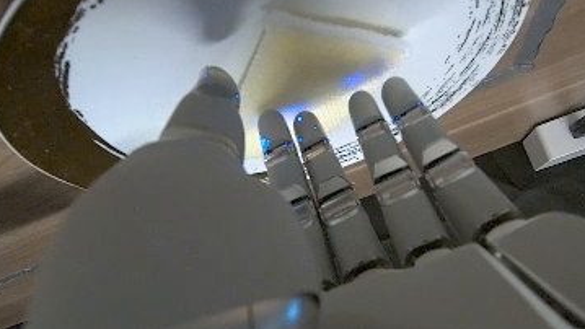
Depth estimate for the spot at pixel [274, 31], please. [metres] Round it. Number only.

0.15

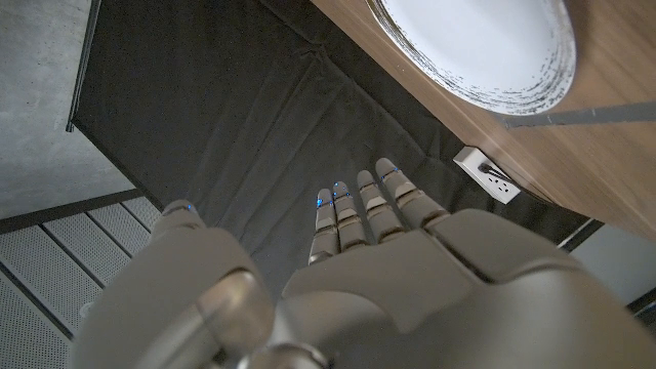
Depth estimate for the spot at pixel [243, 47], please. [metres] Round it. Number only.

0.69

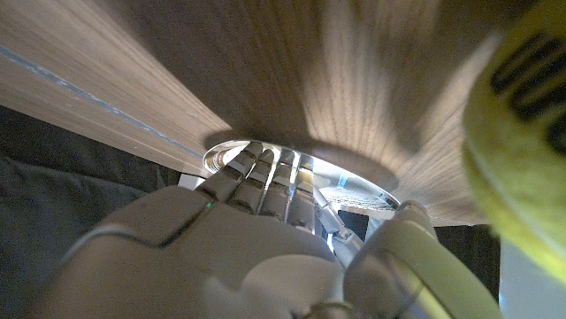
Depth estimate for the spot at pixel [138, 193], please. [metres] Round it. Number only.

0.48

